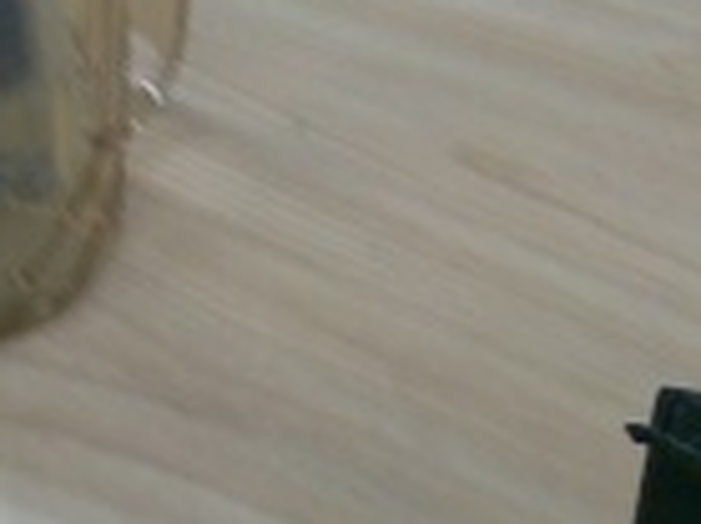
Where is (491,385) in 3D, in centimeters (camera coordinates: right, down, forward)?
(2.6, 2.4, 22.2)

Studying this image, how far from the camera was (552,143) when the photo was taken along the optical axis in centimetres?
26.9

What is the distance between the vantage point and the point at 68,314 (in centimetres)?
21.8

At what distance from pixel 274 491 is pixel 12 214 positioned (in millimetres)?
69

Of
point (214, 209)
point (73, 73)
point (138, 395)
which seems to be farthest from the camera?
point (214, 209)

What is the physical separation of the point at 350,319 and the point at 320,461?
0.034m

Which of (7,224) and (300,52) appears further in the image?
(300,52)

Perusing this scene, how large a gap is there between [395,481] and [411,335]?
0.034 meters

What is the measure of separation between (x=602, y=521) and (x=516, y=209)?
7.6cm

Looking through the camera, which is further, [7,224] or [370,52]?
[370,52]

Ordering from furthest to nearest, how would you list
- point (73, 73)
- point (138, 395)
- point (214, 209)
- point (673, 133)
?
point (673, 133)
point (214, 209)
point (138, 395)
point (73, 73)

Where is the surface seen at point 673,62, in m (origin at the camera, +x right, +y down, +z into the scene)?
(0.074, -0.047, 0.293)

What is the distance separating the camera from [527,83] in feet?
0.926

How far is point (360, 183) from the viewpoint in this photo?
253mm

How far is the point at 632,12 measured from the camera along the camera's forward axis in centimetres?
30.5

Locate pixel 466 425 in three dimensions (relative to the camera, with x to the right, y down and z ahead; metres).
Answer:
(0.021, 0.031, 0.214)

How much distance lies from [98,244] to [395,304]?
0.062 metres

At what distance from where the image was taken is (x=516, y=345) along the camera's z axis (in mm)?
229

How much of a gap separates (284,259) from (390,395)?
0.039 m

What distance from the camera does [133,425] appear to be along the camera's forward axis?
8.00 inches

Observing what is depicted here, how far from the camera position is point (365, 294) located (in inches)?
9.16

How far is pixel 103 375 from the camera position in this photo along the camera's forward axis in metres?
0.210

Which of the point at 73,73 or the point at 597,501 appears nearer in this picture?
the point at 73,73
